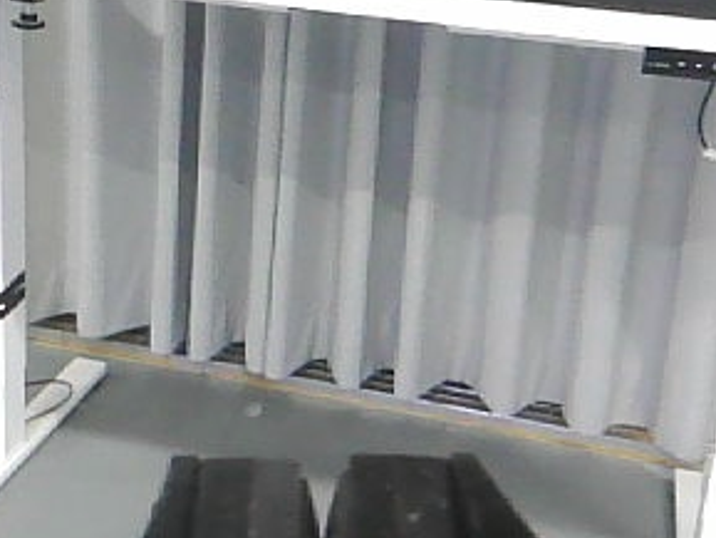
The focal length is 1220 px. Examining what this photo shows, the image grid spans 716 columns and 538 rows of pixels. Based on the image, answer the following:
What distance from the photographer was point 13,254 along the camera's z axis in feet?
5.858

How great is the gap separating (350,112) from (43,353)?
762 millimetres

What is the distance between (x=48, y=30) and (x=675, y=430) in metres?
1.268

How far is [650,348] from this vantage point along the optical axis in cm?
207.7

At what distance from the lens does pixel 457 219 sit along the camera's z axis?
6.795ft

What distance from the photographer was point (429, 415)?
2187 mm

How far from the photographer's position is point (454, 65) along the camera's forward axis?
1.955m

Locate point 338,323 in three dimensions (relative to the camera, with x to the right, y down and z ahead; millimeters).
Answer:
(-35, 96, 2160)

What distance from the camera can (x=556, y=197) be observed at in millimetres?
2021

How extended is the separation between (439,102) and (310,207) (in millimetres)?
302

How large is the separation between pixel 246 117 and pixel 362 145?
0.694 feet

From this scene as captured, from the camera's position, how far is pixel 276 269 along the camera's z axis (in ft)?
6.969

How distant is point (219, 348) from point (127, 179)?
352mm

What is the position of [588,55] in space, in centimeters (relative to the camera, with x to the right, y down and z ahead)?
(36.0, -33.4, 191.2)

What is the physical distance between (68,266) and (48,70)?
36.8 cm

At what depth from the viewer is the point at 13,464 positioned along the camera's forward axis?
6.269ft

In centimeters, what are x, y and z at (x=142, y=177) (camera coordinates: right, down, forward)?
(-38.7, -16.5, 217.7)

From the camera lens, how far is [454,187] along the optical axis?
6.713 ft
